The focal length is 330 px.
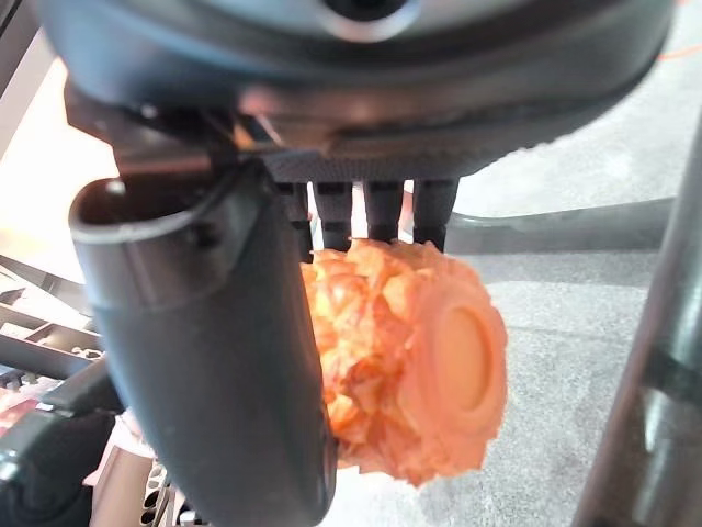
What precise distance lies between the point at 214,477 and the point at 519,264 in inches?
25.05

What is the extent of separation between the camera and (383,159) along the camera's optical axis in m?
0.066

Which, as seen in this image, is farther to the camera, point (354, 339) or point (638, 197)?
point (638, 197)

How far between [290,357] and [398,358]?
0.134ft

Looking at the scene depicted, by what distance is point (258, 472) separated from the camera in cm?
6.4

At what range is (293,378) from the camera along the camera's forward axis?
62 millimetres

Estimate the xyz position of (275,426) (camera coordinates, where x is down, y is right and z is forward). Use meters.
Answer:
(0.028, -0.014, 0.062)

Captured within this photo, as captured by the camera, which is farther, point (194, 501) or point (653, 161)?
point (653, 161)

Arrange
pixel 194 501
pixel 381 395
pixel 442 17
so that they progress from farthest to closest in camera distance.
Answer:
pixel 381 395 > pixel 194 501 > pixel 442 17

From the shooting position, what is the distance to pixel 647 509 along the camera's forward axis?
0.367 feet

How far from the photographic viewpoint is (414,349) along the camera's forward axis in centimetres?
9.3

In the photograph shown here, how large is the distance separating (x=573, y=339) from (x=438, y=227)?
468 millimetres

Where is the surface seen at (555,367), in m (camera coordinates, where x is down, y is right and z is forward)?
(0.136, 0.303, 0.484)

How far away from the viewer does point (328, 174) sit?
7.4cm

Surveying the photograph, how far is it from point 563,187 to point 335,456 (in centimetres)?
66.3

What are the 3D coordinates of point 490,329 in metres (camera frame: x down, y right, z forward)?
(0.019, 0.049, 0.113)

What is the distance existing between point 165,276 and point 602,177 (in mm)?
676

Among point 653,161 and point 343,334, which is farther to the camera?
point 653,161

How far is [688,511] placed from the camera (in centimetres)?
10.2

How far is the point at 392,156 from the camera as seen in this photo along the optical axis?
0.209 ft

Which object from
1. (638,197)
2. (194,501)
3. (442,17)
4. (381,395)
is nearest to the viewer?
(442,17)

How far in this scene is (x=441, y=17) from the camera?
4.0 centimetres
